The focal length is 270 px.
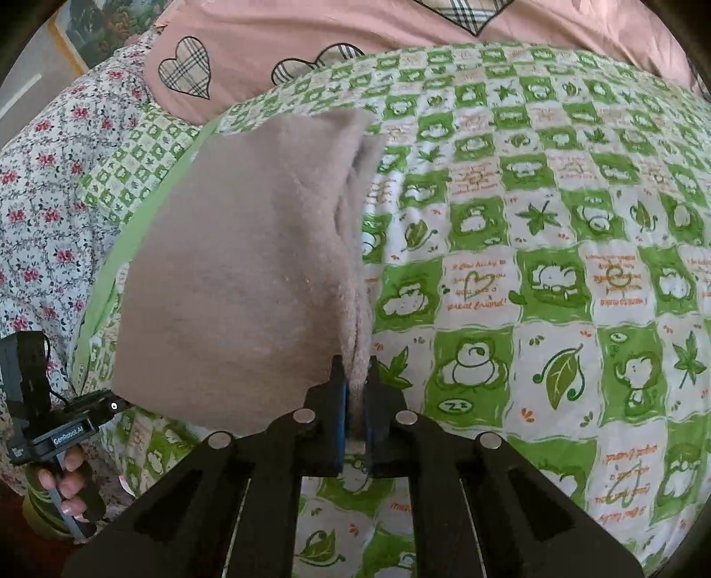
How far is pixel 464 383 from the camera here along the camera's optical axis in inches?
4.13

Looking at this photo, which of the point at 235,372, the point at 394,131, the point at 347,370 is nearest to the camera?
the point at 347,370

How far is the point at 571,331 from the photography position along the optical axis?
90mm

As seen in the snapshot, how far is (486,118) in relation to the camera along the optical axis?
203 mm

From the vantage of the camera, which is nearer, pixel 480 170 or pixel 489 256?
pixel 489 256

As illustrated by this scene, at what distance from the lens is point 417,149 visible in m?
0.23

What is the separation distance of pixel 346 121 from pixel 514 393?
22.3 cm

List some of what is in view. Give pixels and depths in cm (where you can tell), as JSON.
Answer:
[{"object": "floral sheet", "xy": [39, 201]}, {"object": "garment", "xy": [249, 266], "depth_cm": 14.6}]

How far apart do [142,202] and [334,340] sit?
2.275 feet

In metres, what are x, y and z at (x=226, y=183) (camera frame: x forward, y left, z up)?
(0.197, 0.104, 0.091)

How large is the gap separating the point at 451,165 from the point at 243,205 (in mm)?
164

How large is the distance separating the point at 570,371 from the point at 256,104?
2.057 ft

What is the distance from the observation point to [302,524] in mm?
101

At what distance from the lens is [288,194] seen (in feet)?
0.52

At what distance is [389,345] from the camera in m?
0.14

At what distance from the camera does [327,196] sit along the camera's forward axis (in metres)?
0.15

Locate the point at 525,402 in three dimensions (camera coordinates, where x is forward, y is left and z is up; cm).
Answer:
(8.5, -6.8, -4.3)
